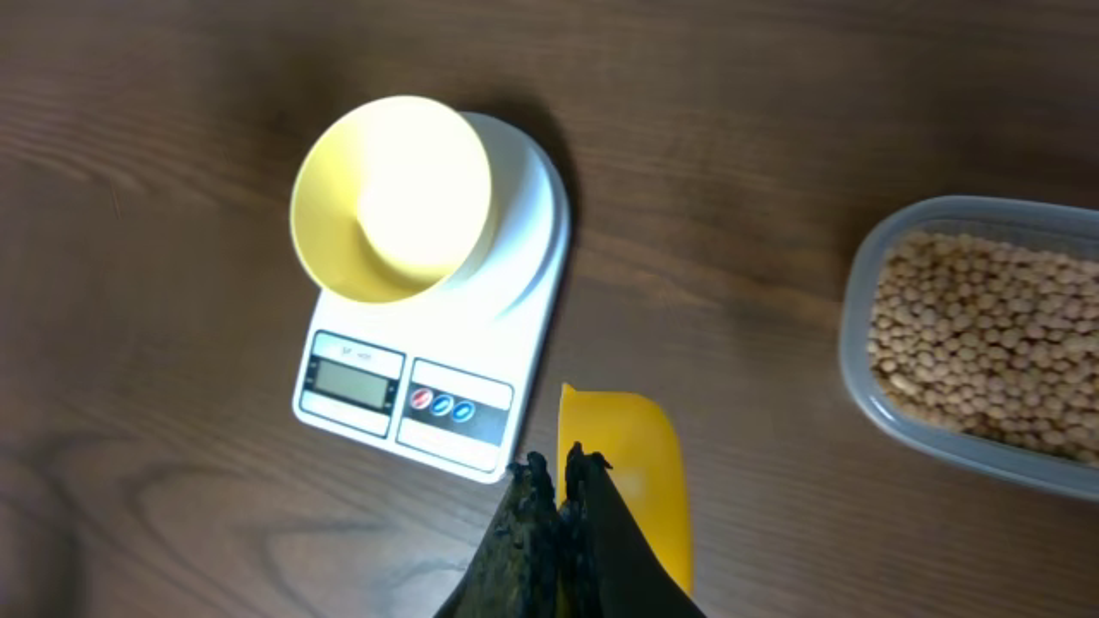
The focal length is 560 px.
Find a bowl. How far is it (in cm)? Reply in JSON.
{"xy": [390, 203], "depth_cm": 35.0}
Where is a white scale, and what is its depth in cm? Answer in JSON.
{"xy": [418, 375], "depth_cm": 34.7}
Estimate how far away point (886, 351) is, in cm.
26.5
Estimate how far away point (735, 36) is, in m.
0.363
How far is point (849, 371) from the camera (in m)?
0.252
